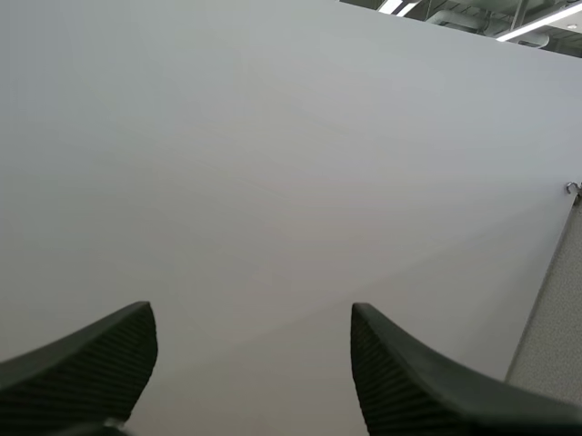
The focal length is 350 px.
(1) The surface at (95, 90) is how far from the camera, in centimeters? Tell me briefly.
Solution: Along the camera's viewing axis, the surface at (95, 90) is 40.6 cm out.
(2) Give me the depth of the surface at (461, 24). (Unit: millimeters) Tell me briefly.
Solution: The surface at (461, 24) sits 3085 mm from the camera.
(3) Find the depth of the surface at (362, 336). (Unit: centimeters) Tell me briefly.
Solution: The distance from the camera to the surface at (362, 336) is 10.5 cm.
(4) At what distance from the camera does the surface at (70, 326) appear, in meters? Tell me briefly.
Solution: Seen from the camera, the surface at (70, 326) lies at a depth of 0.492 m.
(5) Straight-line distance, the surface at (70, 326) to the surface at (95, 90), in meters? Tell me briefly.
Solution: The straight-line distance between the surface at (70, 326) and the surface at (95, 90) is 0.324 m.
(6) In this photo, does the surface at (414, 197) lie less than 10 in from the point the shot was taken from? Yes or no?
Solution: no
